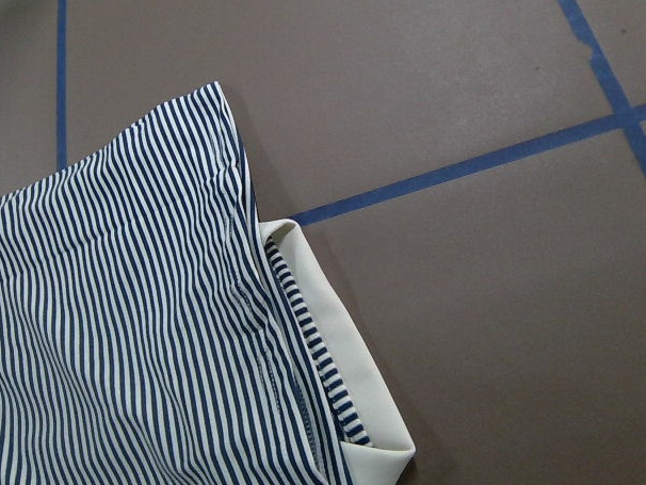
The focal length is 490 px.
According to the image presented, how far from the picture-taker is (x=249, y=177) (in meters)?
0.333

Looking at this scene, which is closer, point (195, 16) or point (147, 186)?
point (147, 186)

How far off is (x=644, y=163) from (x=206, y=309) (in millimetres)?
274

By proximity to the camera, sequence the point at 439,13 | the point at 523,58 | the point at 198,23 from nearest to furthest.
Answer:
the point at 523,58 < the point at 439,13 < the point at 198,23

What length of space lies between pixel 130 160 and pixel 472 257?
9.98 inches

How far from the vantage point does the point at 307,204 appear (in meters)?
0.331

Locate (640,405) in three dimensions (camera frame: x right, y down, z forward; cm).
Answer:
(15.6, 8.0, 23.9)

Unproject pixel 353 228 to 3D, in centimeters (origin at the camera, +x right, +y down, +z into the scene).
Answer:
(1.9, -0.9, 31.5)

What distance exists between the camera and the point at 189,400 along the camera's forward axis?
0.291m

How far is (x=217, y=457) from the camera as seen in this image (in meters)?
0.270

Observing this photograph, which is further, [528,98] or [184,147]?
[184,147]

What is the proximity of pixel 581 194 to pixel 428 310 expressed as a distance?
0.360 feet

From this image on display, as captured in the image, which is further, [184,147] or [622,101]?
[184,147]

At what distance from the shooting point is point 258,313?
0.979ft

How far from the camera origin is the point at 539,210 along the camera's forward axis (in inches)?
11.15

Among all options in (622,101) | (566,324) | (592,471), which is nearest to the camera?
(592,471)

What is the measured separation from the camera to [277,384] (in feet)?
0.931

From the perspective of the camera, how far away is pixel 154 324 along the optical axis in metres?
0.324

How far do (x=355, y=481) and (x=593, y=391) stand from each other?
0.129 meters

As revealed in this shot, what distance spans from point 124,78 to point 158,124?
8.2 cm

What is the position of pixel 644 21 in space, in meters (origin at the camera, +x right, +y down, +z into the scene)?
(0.199, -0.137, 0.301)

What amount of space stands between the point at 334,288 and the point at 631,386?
16.6 cm

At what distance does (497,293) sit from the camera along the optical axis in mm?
276
